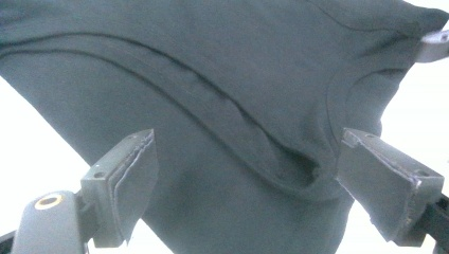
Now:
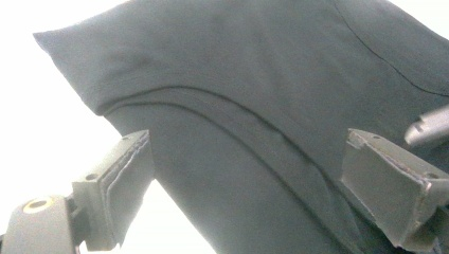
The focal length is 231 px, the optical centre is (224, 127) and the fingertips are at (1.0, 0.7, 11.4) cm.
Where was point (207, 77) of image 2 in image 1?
[114, 23]
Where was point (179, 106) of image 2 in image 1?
[82, 52]
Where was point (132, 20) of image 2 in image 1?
out of view
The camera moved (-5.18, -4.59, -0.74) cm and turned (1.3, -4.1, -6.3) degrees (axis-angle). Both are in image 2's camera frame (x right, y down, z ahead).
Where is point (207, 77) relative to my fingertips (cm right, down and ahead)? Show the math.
Same point in image 1: (114, 23)
Lens distortion: small
Corrected for the turn = (114, 23) rotated by (-1.3, 4.1, 6.3) degrees = (146, 22)
Disparity in x = 146 - 207 = -61 px
Pixels from centre = 146 - 224 = -78 px
Depth = (focal length · move right - pixels from centre · move ahead) / disparity = (231 · (-5.18) - (-78) · (-0.74)) / (-61) = (-1196.58 - 57.72) / (-61) = -1254.3 / (-61) = 20.6 cm
Right of the camera = (x - centre x) · depth / focal length = (207 - 224) · 20.6 / 231 = -1.5 cm
Down from the camera = (y - centre y) · depth / focal length = (77 - 127) · 20.6 / 231 = -4.5 cm
Offset = (right, down, depth) - fingertips = (-1.5, -4.5, 20.6) - (1.0, 0.7, 11.4) = (-2.5, -5.2, 9.2) cm
If I closed now, would that point be between the fingertips? no
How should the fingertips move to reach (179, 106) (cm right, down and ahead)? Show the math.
Same point in image 1: (82, 52)
Lens distortion: small
Corrected for the turn = (82, 52) rotated by (-1.3, 4.1, 6.3) degrees = (113, 47)
Disparity in x = 113 - 179 = -66 px
Pixels from centre = 113 - 224 = -111 px
Depth = (focal length · move right - pixels from centre · move ahead) / disparity = (231 · (-5.18) - (-111) · (-0.74)) / (-66) = (-1196.58 - 82.14) / (-66) = -1278.72 / (-66) = 19.4 cm
Right of the camera = (x - centre x) · depth / focal length = (179 - 224) · 19.4 / 231 = -3.8 cm
Down from the camera = (y - centre y) · depth / focal length = (106 - 127) · 19.4 / 231 = -1.8 cm
Offset = (right, down, depth) - fingertips = (-3.8, -1.8, 19.4) - (1.0, 0.7, 11.4) = (-4.8, -2.5, 8.0) cm
If I closed now, would that point be between the fingertips? no
